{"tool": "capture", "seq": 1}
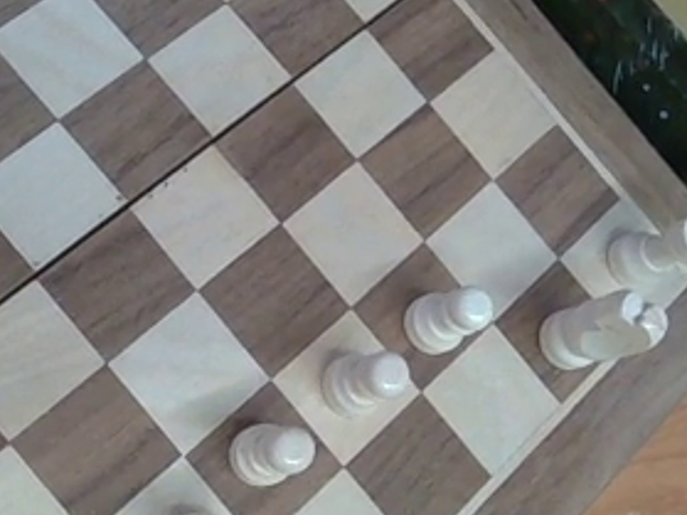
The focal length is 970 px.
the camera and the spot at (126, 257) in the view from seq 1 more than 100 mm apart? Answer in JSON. {"estimate": true}
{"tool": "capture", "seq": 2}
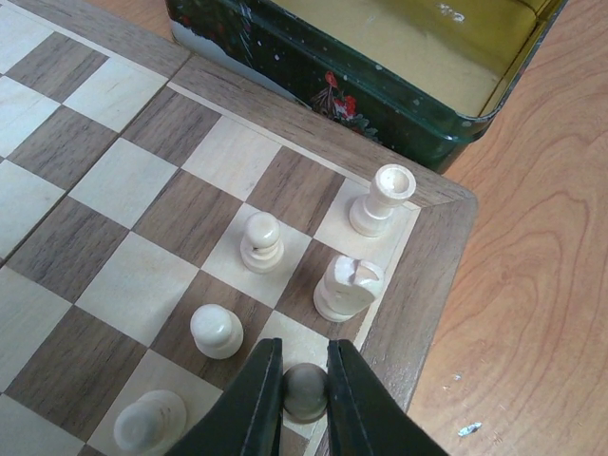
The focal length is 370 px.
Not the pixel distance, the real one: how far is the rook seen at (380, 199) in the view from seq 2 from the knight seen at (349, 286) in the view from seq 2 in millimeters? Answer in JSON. {"estimate_mm": 36}
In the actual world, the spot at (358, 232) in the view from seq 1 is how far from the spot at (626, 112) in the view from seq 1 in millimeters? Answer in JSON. {"estimate_mm": 108}
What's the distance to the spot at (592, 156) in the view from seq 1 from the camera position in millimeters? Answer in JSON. {"estimate_mm": 305}
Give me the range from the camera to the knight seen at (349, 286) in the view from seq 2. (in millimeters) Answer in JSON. {"estimate_mm": 99}
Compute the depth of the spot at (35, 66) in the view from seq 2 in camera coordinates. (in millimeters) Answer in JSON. {"estimate_mm": 158}
